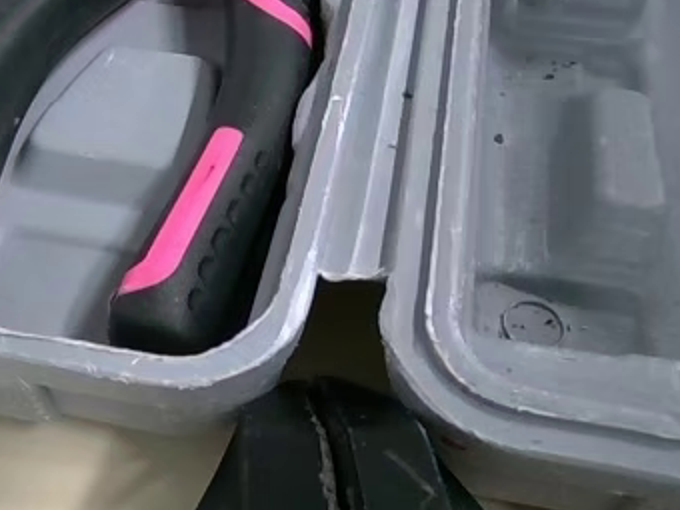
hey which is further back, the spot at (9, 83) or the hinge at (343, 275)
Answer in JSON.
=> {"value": "spot at (9, 83)"}
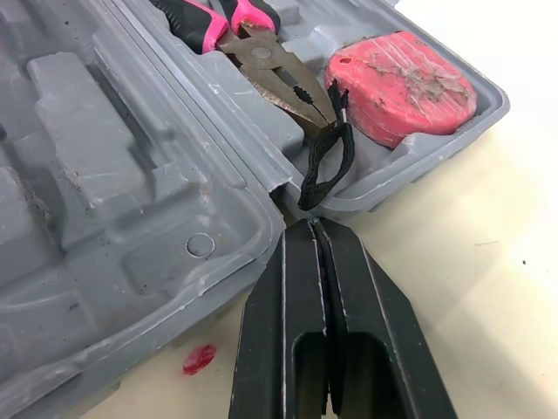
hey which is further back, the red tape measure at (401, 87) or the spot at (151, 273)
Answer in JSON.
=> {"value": "red tape measure at (401, 87)"}
